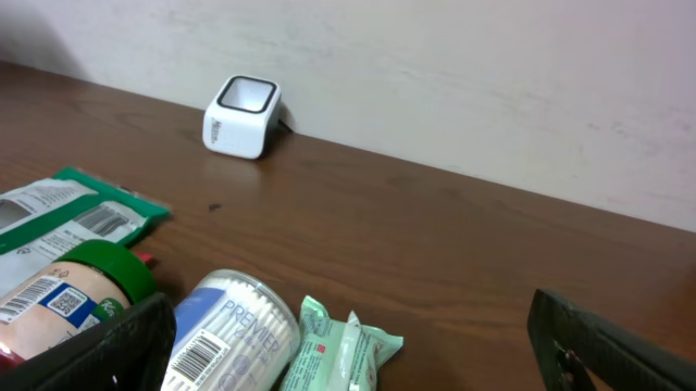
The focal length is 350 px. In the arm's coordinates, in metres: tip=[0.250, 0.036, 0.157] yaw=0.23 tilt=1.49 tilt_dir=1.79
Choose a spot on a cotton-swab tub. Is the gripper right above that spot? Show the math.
Cotton-swab tub: pixel (237, 332)
Where the gripper would land: below the image
Error right in the image: about -0.044 m
Error up in the image: about 0.065 m
Image right, in the arm's axes = (cos(yaw), sin(yaw)) = (cos(0.23), sin(0.23)) = (0.974, 0.228)
Image up, in the arm's axes = (-sin(yaw), cos(yaw)) = (-0.228, 0.974)
Move = error right * image right + error up * image up = -0.044 * (0.974, 0.228) + 0.065 * (-0.228, 0.974) = (-0.058, 0.053) m
Goal = tip + move = (0.250, 0.036) + (-0.058, 0.053) = (0.192, 0.089) m
Length of the move = sqrt((-0.058)^2 + 0.053^2) = 0.079 m
Lined up (within 0.02 m)? 0.079 >= 0.02, so no
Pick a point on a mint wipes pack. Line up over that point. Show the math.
Mint wipes pack: pixel (346, 349)
Where the gripper would land: below the image
Error right in the image: about 0.022 m
Error up in the image: about 0.092 m
Image right, in the arm's axes = (cos(yaw), sin(yaw)) = (cos(0.23), sin(0.23)) = (0.974, 0.228)
Image up, in the arm's axes = (-sin(yaw), cos(yaw)) = (-0.228, 0.974)
Move = error right * image right + error up * image up = 0.022 * (0.974, 0.228) + 0.092 * (-0.228, 0.974) = (0.000, 0.095) m
Goal = tip + move = (0.250, 0.036) + (0.000, 0.095) = (0.250, 0.131) m
Length of the move = sqrt(0.000^2 + 0.095^2) = 0.095 m
Lined up before the move (within 0.02 m)? 0.095 >= 0.02, so no
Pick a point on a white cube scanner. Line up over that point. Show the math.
White cube scanner: pixel (243, 112)
Where the gripper would land: below the image
Error right in the image: about -0.134 m
Error up in the image: about 0.420 m
Image right, in the arm's axes = (cos(yaw), sin(yaw)) = (cos(0.23), sin(0.23)) = (0.974, 0.228)
Image up, in the arm's axes = (-sin(yaw), cos(yaw)) = (-0.228, 0.974)
Move = error right * image right + error up * image up = -0.134 * (0.974, 0.228) + 0.420 * (-0.228, 0.974) = (-0.226, 0.379) m
Goal = tip + move = (0.250, 0.036) + (-0.226, 0.379) = (0.024, 0.415) m
Length of the move = sqrt((-0.226)^2 + 0.379^2) = 0.441 m
Lined up before the move (within 0.02 m)? 0.441 >= 0.02, so no
